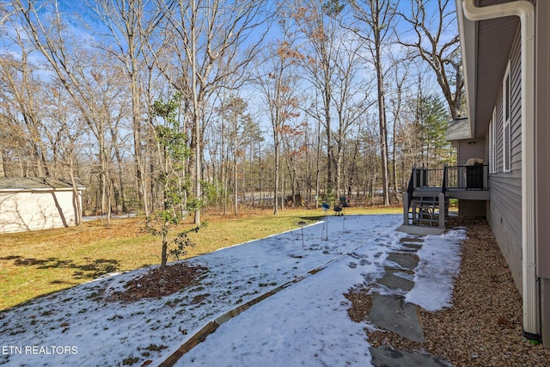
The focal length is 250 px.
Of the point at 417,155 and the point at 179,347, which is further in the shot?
the point at 417,155

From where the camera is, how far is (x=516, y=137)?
3.51 metres

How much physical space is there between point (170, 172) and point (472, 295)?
519 cm

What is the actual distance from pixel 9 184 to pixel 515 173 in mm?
17185

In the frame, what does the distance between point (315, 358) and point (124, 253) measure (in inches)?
253

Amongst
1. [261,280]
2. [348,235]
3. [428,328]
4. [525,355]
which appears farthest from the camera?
[348,235]

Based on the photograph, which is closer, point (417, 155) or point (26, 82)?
point (26, 82)

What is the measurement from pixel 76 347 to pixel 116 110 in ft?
44.3

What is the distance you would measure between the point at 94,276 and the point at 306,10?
17.2 meters

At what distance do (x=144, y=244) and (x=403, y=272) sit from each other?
715cm

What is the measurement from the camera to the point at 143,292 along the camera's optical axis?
4199 mm

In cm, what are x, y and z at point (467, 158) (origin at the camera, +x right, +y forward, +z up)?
(824, 1066, 106)

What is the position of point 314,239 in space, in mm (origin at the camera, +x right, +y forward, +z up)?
(1176, 7348, -1644)

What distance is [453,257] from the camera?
16.6 ft

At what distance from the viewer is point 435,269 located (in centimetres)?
445

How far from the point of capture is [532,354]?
7.04 feet

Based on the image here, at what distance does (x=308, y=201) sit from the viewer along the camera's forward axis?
862 inches

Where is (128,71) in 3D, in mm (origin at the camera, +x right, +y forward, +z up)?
(-7080, 12062, 5399)

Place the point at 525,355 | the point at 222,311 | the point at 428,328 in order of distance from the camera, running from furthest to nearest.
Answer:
1. the point at 222,311
2. the point at 428,328
3. the point at 525,355

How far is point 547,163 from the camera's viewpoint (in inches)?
89.0

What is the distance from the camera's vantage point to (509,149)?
163 inches

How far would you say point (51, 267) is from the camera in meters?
5.87

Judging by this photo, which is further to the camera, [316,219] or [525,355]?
[316,219]
